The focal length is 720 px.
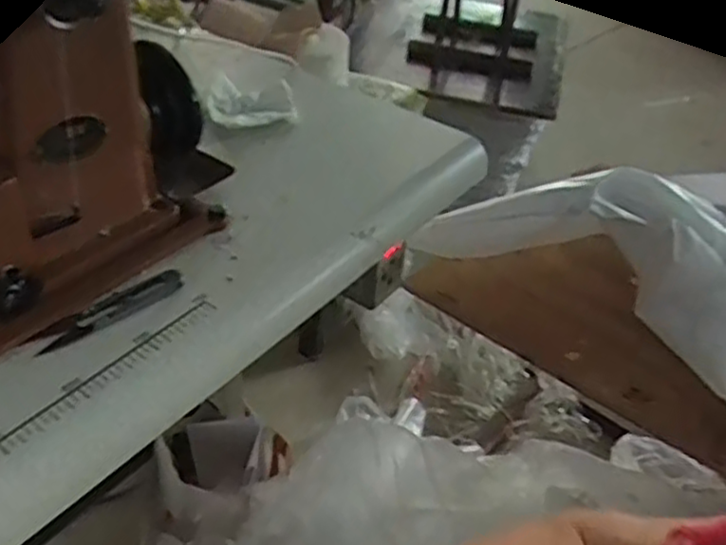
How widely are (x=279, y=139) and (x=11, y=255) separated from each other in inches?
11.40

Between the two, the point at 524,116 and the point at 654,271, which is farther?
the point at 524,116

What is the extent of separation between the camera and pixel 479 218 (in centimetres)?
80.3

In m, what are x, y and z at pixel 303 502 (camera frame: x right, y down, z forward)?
(-0.069, 0.264, 0.820)

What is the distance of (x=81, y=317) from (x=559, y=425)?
1033mm

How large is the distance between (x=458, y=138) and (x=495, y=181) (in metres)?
1.204

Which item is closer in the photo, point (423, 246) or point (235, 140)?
point (235, 140)

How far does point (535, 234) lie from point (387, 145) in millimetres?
202

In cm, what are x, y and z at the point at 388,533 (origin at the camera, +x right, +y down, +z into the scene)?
(2.9, 29.3, 80.5)

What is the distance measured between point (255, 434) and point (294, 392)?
1.647ft

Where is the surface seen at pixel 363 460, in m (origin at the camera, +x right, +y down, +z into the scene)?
(0.000, 0.219, 0.837)

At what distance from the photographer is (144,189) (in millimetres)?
534

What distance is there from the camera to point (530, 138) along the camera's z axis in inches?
75.55

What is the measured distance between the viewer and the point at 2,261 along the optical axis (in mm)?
439

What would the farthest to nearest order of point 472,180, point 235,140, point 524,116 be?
point 524,116 → point 472,180 → point 235,140

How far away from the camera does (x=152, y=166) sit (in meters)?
0.550

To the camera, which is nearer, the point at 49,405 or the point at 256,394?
the point at 49,405

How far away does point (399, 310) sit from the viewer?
1461 mm

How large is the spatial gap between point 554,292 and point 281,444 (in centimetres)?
43.0

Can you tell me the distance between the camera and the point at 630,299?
0.863 meters

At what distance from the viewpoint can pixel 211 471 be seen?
1.006 meters

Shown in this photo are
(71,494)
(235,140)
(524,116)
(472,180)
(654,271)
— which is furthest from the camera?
(524,116)

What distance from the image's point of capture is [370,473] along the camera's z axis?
83.1 centimetres
